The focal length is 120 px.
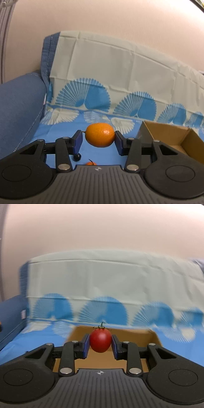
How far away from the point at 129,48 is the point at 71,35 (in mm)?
309

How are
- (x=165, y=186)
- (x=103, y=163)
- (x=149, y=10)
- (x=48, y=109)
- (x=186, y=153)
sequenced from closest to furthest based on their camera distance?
1. (x=165, y=186)
2. (x=103, y=163)
3. (x=186, y=153)
4. (x=48, y=109)
5. (x=149, y=10)

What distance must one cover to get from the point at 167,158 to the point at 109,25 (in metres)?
0.777

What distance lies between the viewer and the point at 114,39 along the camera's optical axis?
54.8 centimetres

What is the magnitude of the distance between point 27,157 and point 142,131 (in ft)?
1.228

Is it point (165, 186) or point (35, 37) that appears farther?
point (35, 37)

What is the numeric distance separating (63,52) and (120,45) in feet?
0.964

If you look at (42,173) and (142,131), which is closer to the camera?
(42,173)

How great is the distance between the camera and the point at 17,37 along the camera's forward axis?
1.895 ft

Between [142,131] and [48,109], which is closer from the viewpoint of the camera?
[142,131]

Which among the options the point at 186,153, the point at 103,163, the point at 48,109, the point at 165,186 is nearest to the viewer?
the point at 165,186

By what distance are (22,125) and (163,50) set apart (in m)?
0.930

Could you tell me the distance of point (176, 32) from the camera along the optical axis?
66.7 centimetres

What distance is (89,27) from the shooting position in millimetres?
626

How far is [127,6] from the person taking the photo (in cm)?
58.9

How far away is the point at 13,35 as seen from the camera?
0.563m

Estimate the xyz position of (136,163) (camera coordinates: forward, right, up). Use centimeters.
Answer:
(6.3, 2.2, -3.8)

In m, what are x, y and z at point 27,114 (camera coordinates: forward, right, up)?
(0.327, -0.245, -0.041)

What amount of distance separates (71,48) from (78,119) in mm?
350

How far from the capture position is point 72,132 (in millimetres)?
435

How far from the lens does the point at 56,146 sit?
3.31 inches

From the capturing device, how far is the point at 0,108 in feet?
0.700

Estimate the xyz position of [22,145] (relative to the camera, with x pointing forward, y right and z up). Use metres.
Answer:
(0.293, -0.254, -0.139)
